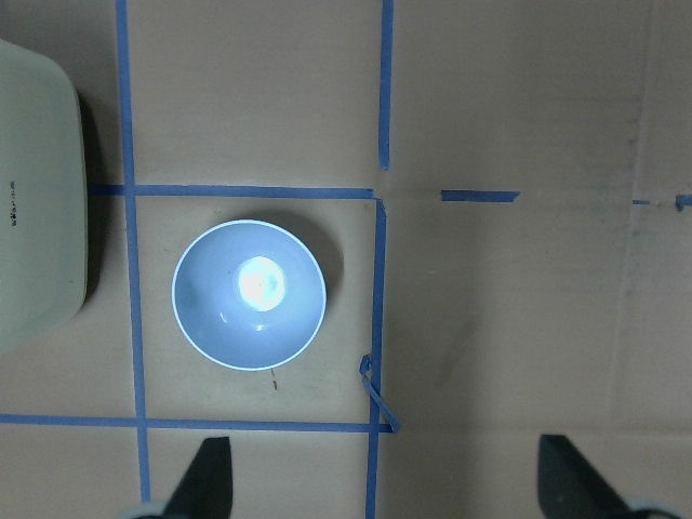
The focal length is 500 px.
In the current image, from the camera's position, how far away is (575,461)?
0.417ft

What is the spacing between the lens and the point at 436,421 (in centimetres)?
51.2

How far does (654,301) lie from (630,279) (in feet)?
0.109

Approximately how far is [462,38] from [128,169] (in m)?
0.331

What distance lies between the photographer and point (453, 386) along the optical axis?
1.657ft

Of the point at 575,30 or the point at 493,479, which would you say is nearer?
the point at 575,30

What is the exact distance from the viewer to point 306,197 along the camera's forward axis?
475mm

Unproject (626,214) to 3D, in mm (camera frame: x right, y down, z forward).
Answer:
(261, -42, 472)

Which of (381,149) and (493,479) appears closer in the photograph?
(381,149)

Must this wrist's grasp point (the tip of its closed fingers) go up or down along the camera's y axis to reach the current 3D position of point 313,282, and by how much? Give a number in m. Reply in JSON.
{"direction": "up", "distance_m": 0.036}

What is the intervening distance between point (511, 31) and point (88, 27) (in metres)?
0.382

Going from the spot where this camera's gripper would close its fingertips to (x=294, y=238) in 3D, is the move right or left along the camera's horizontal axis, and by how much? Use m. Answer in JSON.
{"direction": "left", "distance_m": 0.061}

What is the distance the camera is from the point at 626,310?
489mm

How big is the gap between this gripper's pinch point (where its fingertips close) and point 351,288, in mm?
332

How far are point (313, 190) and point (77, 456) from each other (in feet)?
1.223

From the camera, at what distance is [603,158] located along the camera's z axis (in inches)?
18.28

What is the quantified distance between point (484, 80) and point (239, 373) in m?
0.368

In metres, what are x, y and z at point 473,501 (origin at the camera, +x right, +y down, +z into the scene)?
(0.129, 0.256, 0.527)

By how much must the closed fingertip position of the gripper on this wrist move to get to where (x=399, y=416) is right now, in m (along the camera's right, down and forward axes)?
(0.038, 0.103, 0.351)

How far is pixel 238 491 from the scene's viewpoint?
527 millimetres

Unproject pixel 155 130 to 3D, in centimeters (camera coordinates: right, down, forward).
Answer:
(-18.2, -12.0, 46.5)

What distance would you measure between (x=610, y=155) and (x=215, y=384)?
44.2cm

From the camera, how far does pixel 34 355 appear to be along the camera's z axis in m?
0.503

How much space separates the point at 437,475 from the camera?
522 millimetres
